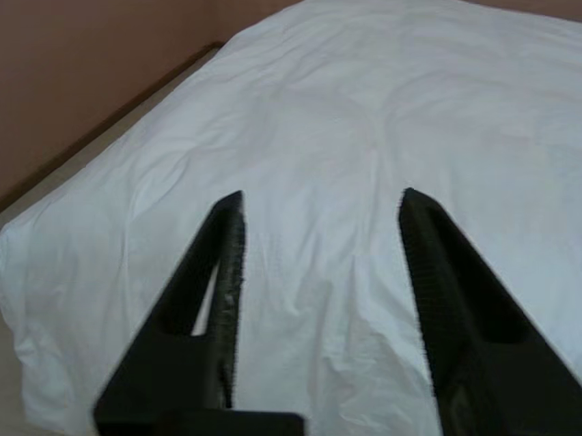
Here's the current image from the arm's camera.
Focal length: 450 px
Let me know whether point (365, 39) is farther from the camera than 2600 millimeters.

No

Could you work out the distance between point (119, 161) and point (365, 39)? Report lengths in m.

Approx. 0.821 meters

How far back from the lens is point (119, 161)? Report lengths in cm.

Approx. 66.8 centimeters

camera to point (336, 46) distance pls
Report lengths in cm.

Approx. 114.2 centimeters

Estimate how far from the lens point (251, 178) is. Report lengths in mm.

Approx. 629 millimeters

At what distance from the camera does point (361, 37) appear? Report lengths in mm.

Approx. 1229 millimeters

